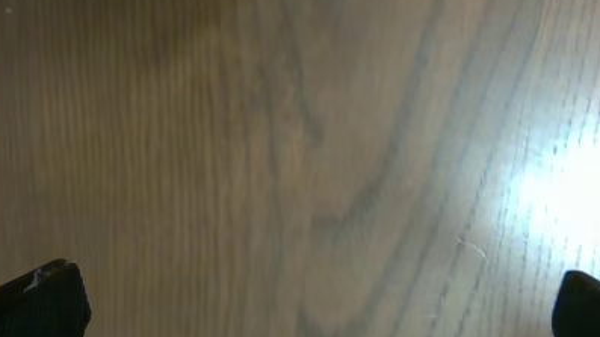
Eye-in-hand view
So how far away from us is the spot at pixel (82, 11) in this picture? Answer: The spot at pixel (82, 11) has a depth from the camera of 24.5 cm.
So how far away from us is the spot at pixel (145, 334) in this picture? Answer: The spot at pixel (145, 334) has a depth from the camera of 29.7 cm.
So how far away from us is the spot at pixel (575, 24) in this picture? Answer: The spot at pixel (575, 24) has a depth from the camera of 22.8 cm.
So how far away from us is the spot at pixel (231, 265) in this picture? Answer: The spot at pixel (231, 265) has a depth from the camera of 27.9 cm.
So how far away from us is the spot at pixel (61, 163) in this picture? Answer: The spot at pixel (61, 163) has a depth from the camera of 27.0 cm.
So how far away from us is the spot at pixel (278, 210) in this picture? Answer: The spot at pixel (278, 210) has a depth from the camera of 26.8 cm.
